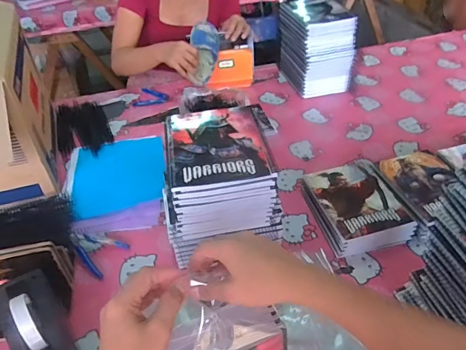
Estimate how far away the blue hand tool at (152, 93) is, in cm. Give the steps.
Edge pixels: (133, 102), (169, 99)
True span parallel to the image plane ≈ 11.2 cm
Span in pixels = √((169 − 133)² + (102 − 99)²) = 36 px
Focal length ≈ 400 px
Distance from the camera = focal length × true span / span in pixels = 400 × 11.2 / 36 = 124.4 cm
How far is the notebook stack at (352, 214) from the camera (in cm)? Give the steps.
Edge pixels: (335, 167), (381, 249)
True span parallel to the image plane ≈ 19.5 cm
Span in pixels = √((381 − 335)² + (249 − 167)²) = 94 px
Distance from the camera = focal length × true span / span in pixels = 400 × 19.5 / 94 = 83.0 cm
